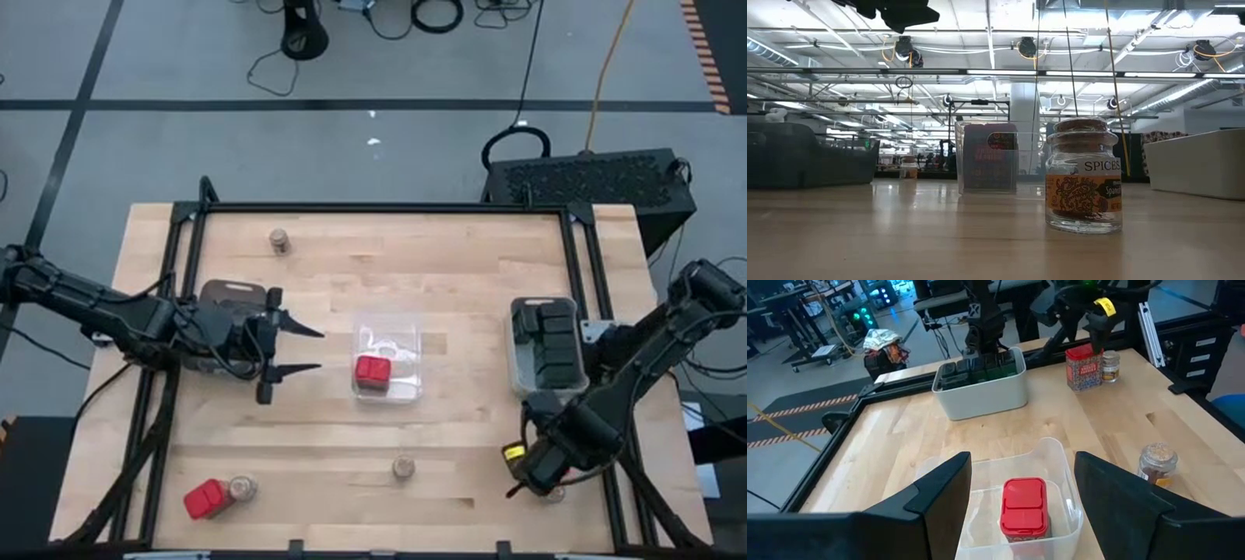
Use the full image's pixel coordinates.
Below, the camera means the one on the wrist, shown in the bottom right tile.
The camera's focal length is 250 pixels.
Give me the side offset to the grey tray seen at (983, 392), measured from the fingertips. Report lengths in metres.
Left 0.041 m.
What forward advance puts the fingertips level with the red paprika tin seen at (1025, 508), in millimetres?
117 mm.
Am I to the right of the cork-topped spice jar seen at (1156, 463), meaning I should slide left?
No.
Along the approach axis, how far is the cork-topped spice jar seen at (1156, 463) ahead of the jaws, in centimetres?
17.7 cm.
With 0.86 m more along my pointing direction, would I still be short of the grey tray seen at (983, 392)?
No.
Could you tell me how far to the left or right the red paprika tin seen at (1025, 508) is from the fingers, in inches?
Right 0.7 in.
